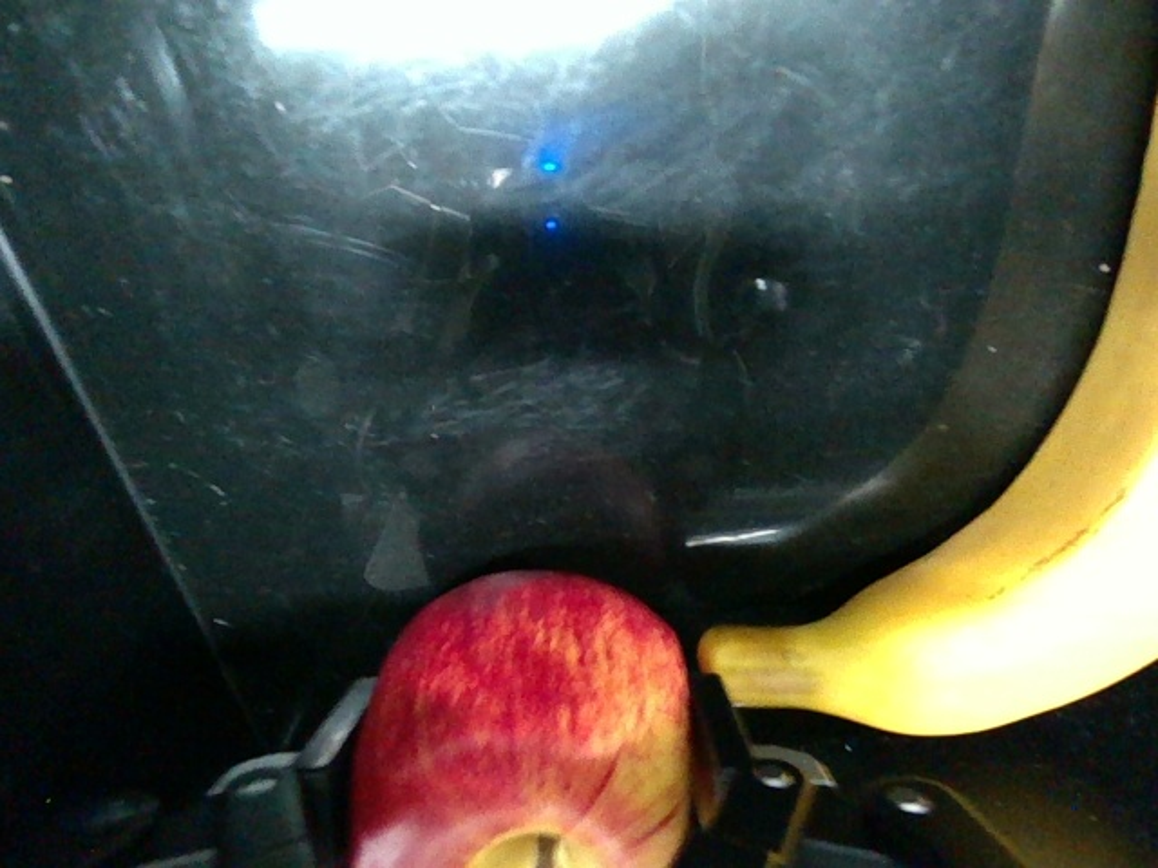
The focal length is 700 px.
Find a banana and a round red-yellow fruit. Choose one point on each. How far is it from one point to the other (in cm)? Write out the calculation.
Banana: at (1023, 615), depth ≈ 14.1 cm
Round red-yellow fruit: at (525, 733), depth ≈ 11.9 cm
Offset across the image ≈ 10.0 cm
Depth offset = 14.1 - 11.9 = 2.2 cm
Straight-line distance = sqrt(offset across the image^2 + depth offset^2) = sqrt(10.0^2 + 2.2^2) = 10.2 cm
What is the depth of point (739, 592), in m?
0.170
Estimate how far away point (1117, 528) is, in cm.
13.4
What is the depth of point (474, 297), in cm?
14.2
